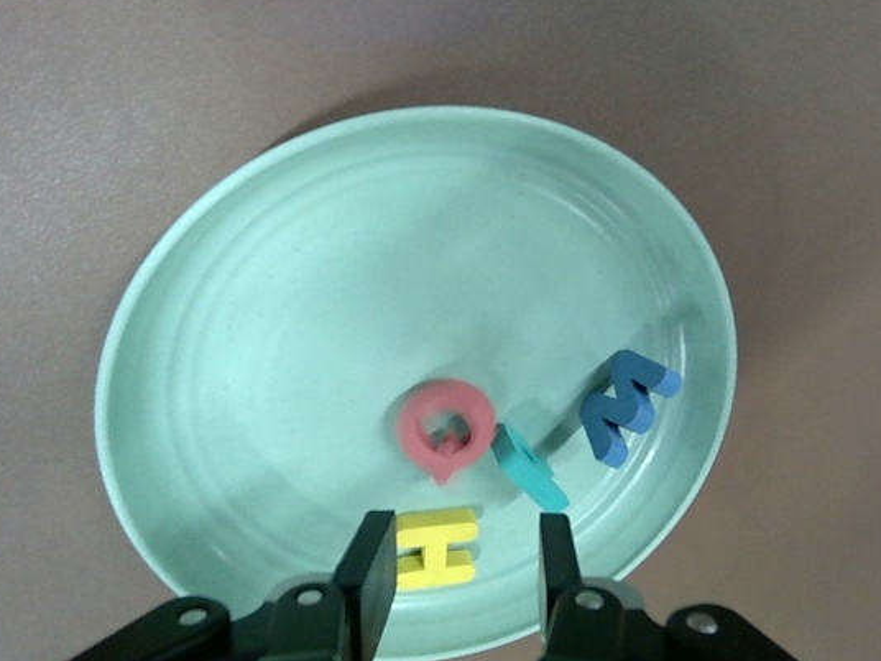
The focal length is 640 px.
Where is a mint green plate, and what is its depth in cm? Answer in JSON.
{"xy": [488, 247], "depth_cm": 20.6}
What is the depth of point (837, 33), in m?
0.212
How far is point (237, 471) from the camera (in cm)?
21.2
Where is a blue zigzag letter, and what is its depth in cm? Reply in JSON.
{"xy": [638, 377], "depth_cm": 21.7}
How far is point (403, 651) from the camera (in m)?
0.237
